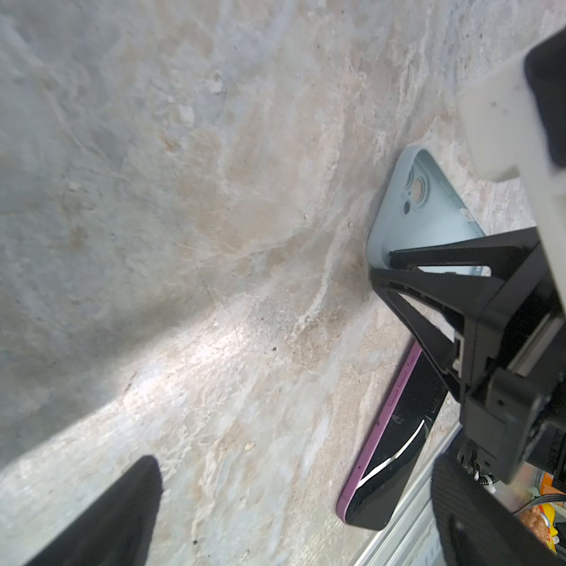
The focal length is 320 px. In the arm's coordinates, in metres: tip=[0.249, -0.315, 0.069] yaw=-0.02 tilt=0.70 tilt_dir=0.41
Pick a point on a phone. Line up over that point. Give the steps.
Phone: at (374, 488)
Going straight down, the gripper lands at: (210, 392)
Gap right in the image ≈ 0.118 m
Gap up in the image ≈ -0.108 m
Image right, in the arm's axes = (cos(yaw), sin(yaw)) = (cos(-0.02), sin(-0.02)) = (1.000, -0.020)
Image up, in the arm's axes = (-sin(yaw), cos(yaw)) = (0.020, 1.000)
Move = gap right × image right + gap up × image up = 0.118 × (1.000, -0.020) + (-0.108) × (0.020, 1.000) = (0.116, -0.110) m
Target = tip + move = (0.249, -0.315) + (0.116, -0.110) = (0.365, -0.425) m
Distance to move = √(0.116² + (-0.110)²) = 0.160 m
Lined up before the move (within 0.02 m)? 0.160 ≥ 0.02, so no
